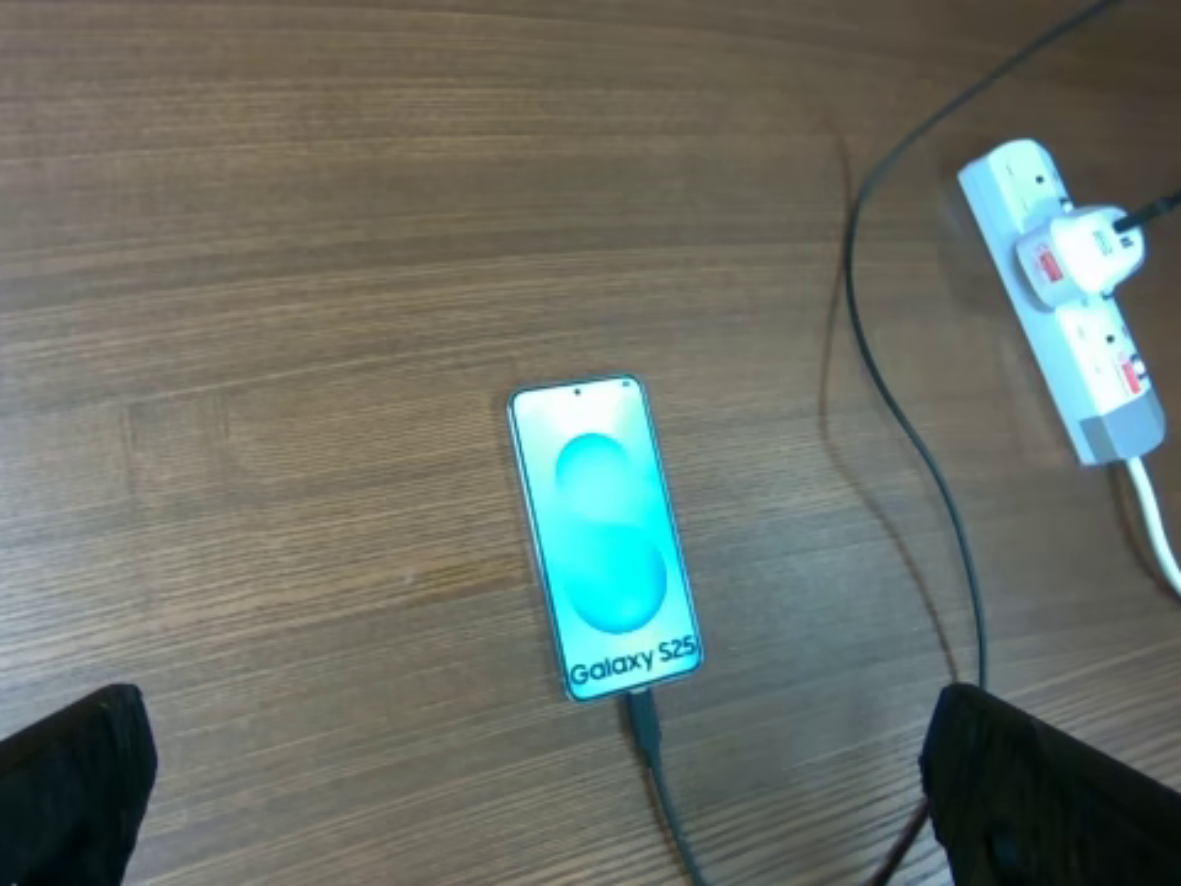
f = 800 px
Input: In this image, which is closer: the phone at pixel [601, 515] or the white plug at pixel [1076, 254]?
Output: The phone
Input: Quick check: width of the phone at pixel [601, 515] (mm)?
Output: 70 mm
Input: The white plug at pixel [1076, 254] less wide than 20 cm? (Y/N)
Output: Y
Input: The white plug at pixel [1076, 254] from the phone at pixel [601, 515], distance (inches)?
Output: 12 in
